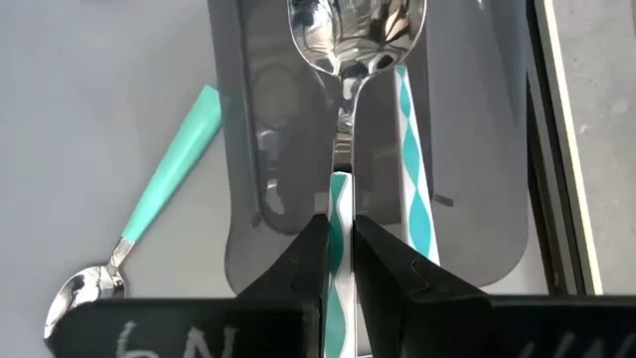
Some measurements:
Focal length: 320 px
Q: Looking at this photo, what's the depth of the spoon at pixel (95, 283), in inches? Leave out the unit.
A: 8.2
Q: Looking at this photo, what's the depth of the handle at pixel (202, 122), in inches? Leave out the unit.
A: 7.8
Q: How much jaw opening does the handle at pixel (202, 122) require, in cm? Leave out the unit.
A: 1.8
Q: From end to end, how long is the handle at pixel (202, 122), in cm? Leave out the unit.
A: 10.9
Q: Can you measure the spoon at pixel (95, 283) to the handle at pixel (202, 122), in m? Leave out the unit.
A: 0.127
